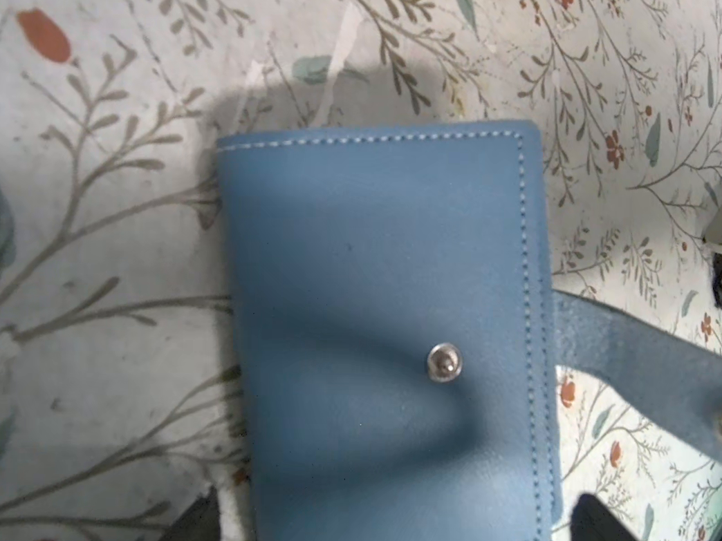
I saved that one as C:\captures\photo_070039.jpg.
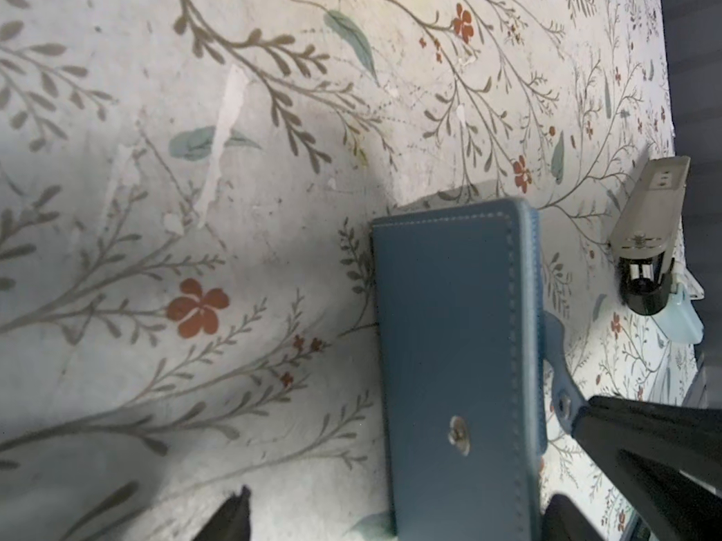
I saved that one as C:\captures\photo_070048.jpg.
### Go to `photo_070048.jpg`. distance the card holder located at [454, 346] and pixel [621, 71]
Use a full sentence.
The real-world distance between the card holder located at [454, 346] and pixel [621, 71] is approximately 35.1 cm.

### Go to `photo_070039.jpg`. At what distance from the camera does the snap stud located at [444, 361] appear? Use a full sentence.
The camera sees the snap stud located at [444, 361] at a depth of 10.0 cm.

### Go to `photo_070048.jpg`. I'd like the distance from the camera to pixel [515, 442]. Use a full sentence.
The camera sees pixel [515, 442] at a depth of 9.7 cm.

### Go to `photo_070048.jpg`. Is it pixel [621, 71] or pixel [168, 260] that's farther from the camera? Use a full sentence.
From the camera's viewpoint, the farther of pixel [621, 71] and pixel [168, 260] is pixel [621, 71].

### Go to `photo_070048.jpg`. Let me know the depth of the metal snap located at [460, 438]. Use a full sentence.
From the lens, the metal snap located at [460, 438] is about 11.5 cm away.

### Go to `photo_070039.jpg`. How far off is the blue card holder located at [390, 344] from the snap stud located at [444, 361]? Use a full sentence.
The distance separating the snap stud located at [444, 361] and the blue card holder located at [390, 344] is roughly 1.2 cm.

